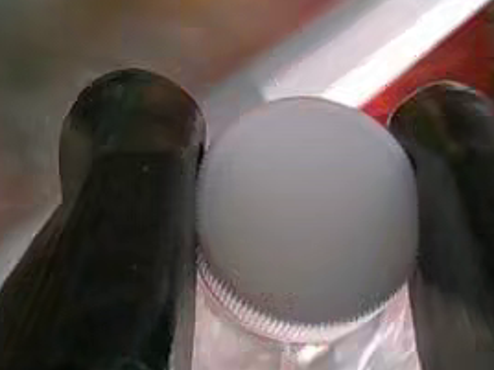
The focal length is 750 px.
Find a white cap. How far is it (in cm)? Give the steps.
Location: (306, 186)
Endpoints: (307, 98), (307, 339)
Apparent span = 339 − 98 = 241 px
Physical span ≈ 2.9 cm
Depth = focal length × physical span ÷ apparent span = 750 × 2.9 ÷ 241 = 9.0 cm
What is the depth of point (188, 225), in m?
0.079
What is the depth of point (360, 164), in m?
0.090
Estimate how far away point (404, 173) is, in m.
0.090
